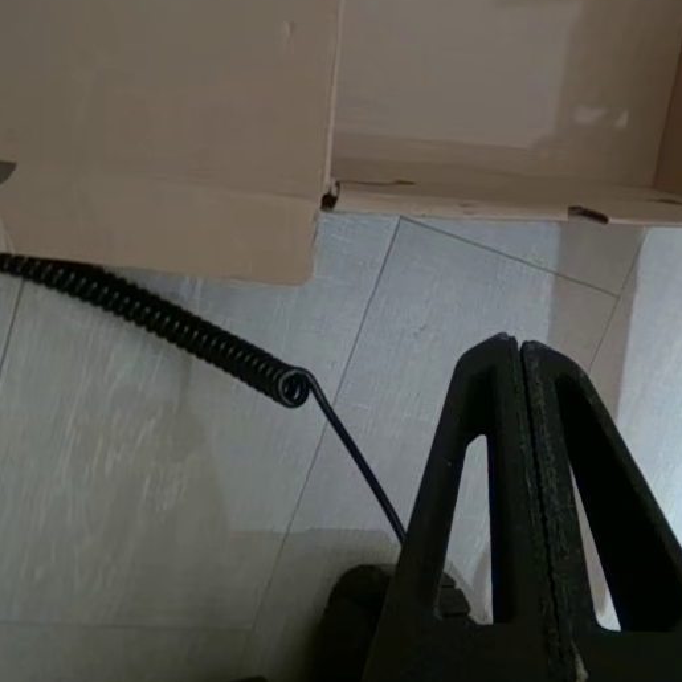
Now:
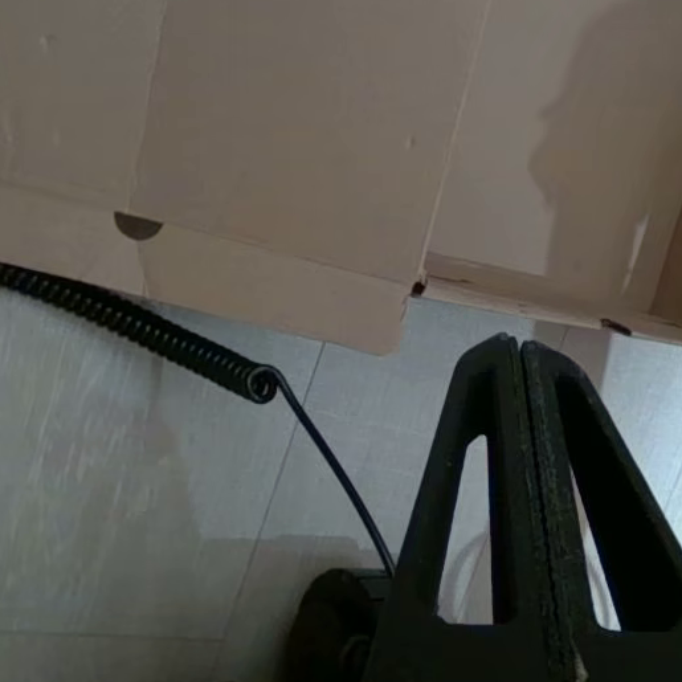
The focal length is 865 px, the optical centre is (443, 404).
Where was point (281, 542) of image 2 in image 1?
[311, 536]
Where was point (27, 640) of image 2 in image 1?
[55, 631]
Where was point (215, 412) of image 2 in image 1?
[245, 407]
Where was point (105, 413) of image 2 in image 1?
[133, 407]
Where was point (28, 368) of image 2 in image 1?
[55, 361]
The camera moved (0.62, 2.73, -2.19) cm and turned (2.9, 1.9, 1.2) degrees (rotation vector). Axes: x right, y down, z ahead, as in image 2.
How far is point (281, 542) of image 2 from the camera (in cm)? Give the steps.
Same point in image 1: (311, 536)
Lens distortion: small
Corrected for the turn = (311, 536) rotated by (-2.9, -1.9, -1.2) degrees = (283, 585)
Shift in y = 585 − 542 = 43 px
Pixels from centre = 585 − 404 = 181 px
Depth = (focal length × move down − pixels from centre × move ahead) / shift = (865 × 2.73 − 181 × (-2.19)) / 43 = (2361.45 − (-396.39)) / 43 = 2757.84 / 43 = 64.1 cm
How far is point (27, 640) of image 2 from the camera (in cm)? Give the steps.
Same point in image 1: (55, 631)
Lens distortion: small
Corrected for the turn = (55, 631) rotated by (-2.9, -1.9, -1.2) degrees = (19, 691)
Shift in y = 691 − 640 = 51 px
Pixels from centre = 691 − 404 = 287 px
Depth = (focal length × move down − pixels from centre × move ahead) / shift = (865 × 2.73 − 287 × (-2.19)) / 51 = (2361.45 − (-628.53)) / 51 = 2989.98 / 51 = 58.6 cm
